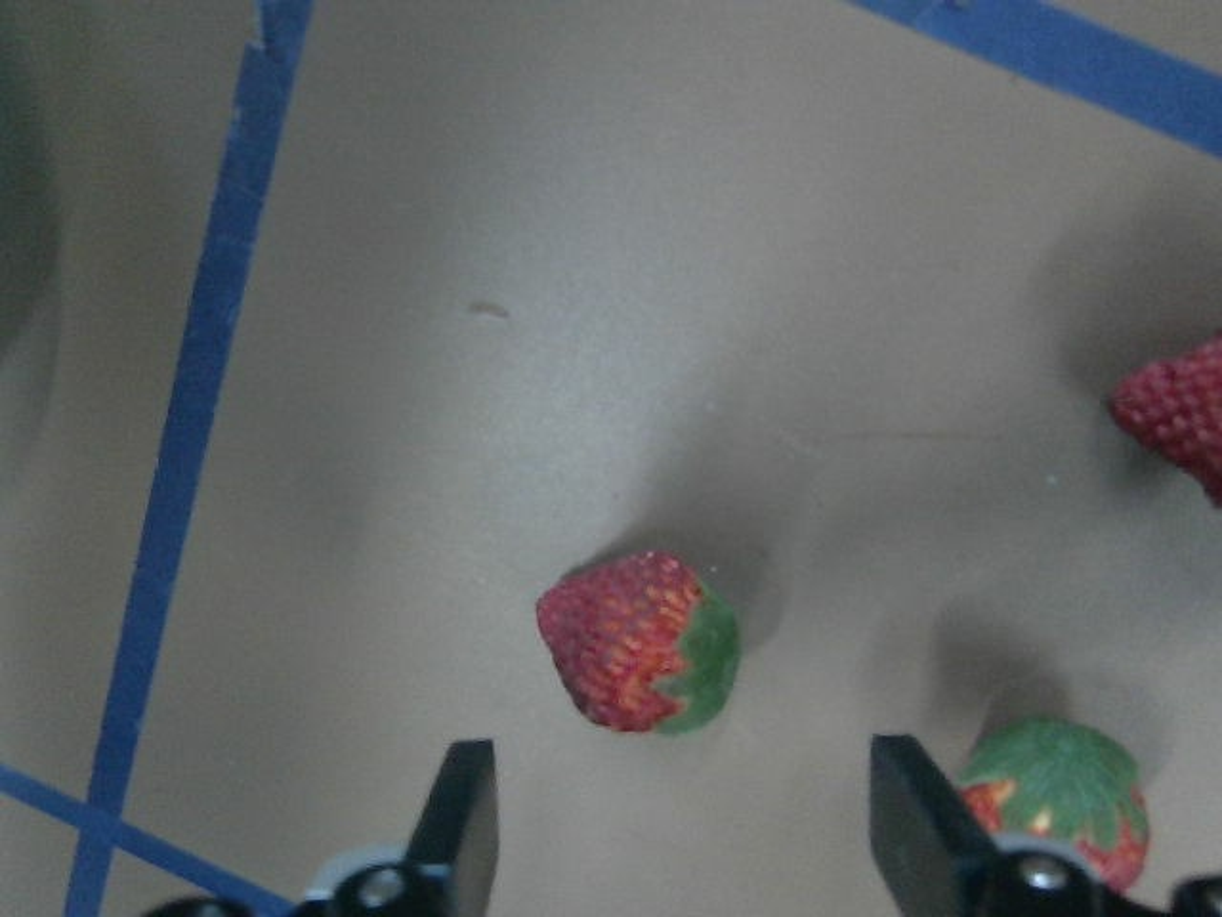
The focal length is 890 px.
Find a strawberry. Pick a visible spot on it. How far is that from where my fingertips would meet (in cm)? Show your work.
Where the fingertips would meet: at (681, 781), depth ≈ 16.0 cm
Strawberry: at (642, 640), depth ≈ 14.8 cm
Ahead = object depth − fingertip depth = 14.8 − 16.0 = -1.2 cm
Right of the fingertips ≈ -0.7 cm
Down from the fingertips ≈ -2.8 cm
Total distance = √(ahead² + right² + down²) = √((-1.2)² + (-0.7)² + (-2.8)²) = 3.1 cm
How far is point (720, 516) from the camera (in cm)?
16.4
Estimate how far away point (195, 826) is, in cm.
21.4
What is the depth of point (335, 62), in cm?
14.8
